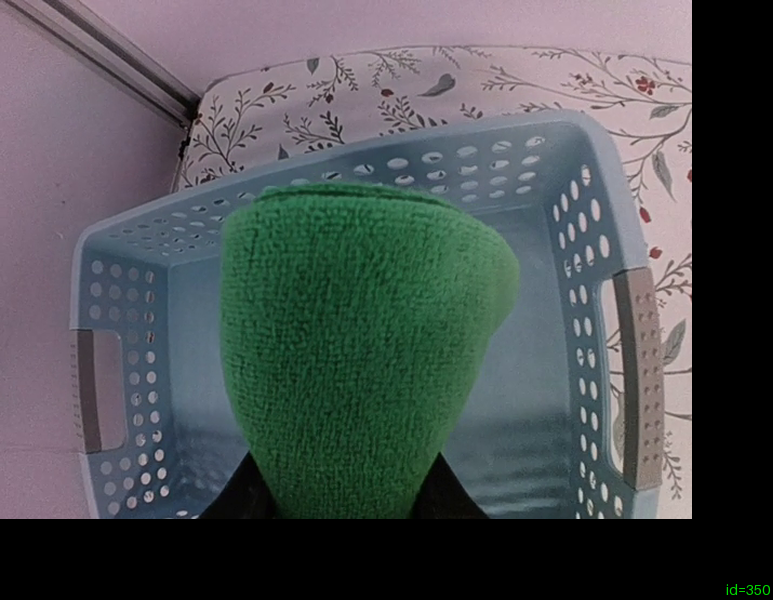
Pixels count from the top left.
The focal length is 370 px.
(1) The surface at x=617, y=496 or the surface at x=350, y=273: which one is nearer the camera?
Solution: The surface at x=350, y=273
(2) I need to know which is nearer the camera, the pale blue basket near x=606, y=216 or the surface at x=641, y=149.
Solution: The pale blue basket near x=606, y=216
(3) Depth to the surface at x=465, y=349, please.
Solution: 0.065 metres
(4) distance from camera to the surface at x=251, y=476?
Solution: 0.062 metres
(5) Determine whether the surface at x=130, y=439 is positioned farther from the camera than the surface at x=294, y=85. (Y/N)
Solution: N
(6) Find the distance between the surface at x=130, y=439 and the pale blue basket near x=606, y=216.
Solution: 0.290 metres
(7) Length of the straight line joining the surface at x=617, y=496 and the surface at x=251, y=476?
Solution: 0.142 metres
